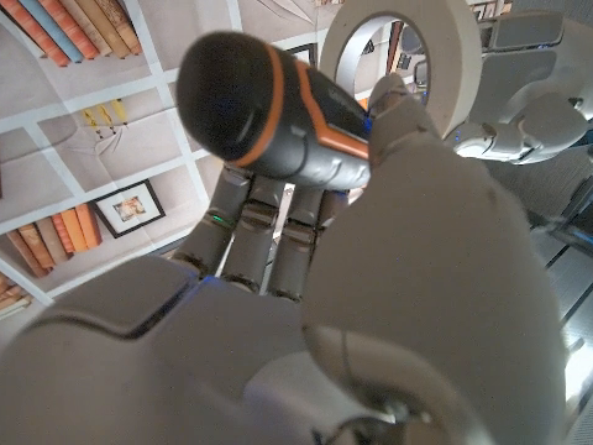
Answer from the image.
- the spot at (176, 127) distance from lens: 499 millimeters
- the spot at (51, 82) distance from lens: 380 millimeters
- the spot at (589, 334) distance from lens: 1846 millimeters
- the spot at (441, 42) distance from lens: 145 millimeters
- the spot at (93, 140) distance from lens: 442 millimeters
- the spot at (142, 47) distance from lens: 414 millimeters
